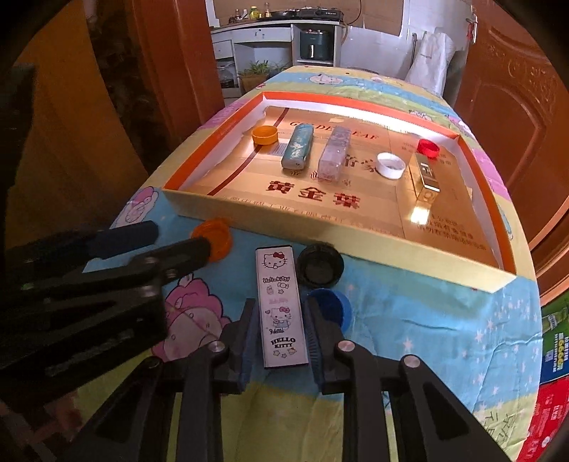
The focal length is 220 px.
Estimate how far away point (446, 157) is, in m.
0.209
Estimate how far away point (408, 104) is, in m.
0.321
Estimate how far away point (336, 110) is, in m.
0.254
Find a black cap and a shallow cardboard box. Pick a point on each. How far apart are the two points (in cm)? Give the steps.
Black cap: pixel (320, 269), depth ~ 13.7 cm
Shallow cardboard box: pixel (320, 231), depth ~ 13.6 cm
Gap across the image ~ 2.4 cm
Depth gap = 13.7 - 13.6 = 0.1 cm
Distance = sqrt(gap across the image**2 + depth gap**2) = sqrt(2.4**2 + 0.1**2) = 2.4 cm
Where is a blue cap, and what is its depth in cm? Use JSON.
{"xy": [333, 307], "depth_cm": 11.6}
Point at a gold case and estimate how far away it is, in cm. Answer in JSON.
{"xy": [427, 174], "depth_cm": 16.4}
